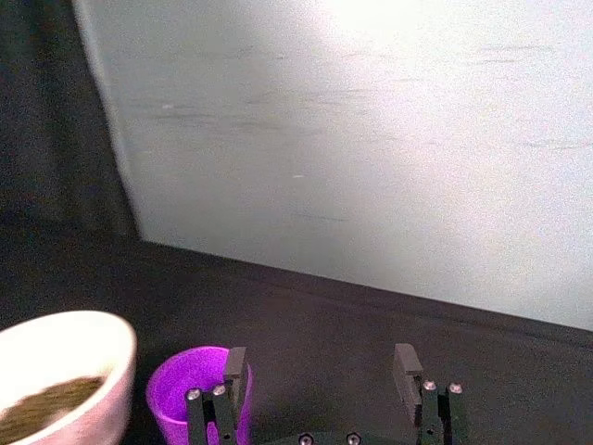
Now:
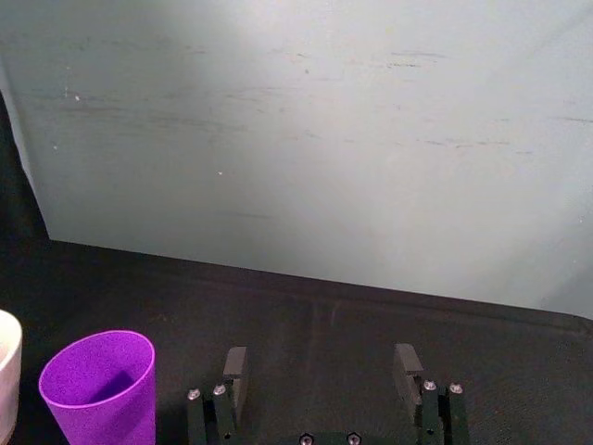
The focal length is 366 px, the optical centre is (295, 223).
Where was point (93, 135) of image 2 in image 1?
[181, 140]
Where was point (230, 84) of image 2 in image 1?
[309, 89]
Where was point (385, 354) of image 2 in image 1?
[472, 382]
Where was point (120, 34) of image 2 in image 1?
[207, 45]
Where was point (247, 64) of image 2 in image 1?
[327, 68]
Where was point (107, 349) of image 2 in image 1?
[204, 363]
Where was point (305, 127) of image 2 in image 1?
[385, 130]
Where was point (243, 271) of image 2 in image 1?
[322, 280]
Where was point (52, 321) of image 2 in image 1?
[151, 321]
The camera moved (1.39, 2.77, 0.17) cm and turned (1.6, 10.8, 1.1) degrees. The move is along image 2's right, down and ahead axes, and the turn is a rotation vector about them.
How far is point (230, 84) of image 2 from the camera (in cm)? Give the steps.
Same point in image 1: (309, 89)
Lens distortion: small
With the camera's turn undone = (309, 89) rotated by (-1.6, -10.8, -1.1) degrees = (237, 99)
Disparity in y = 99 - 84 = 15 px
Pixels from centre = 99 - 223 = -124 px
Depth = (focal length × move down - pixels from centre × move ahead) / disparity = (366 × 2.77 - (-124) × 0.17) / 15 = (1013.82 - (-21.08)) / 15 = 1034.9 / 15 = 69.0 cm
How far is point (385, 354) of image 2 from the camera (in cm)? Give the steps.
Same point in image 1: (472, 382)
Lens distortion: small
With the camera's turn undone = (472, 382) rotated by (-1.6, -10.8, -1.1) degrees = (398, 380)
Disparity in y = 380 - 354 = 26 px
Pixels from centre = 380 - 223 = 157 px
Depth = (focal length × move down - pixels from centre × move ahead) / disparity = (366 × 2.77 - 157 × 0.17) / 26 = (1013.82 - 26.69) / 26 = 987.13 / 26 = 38.0 cm
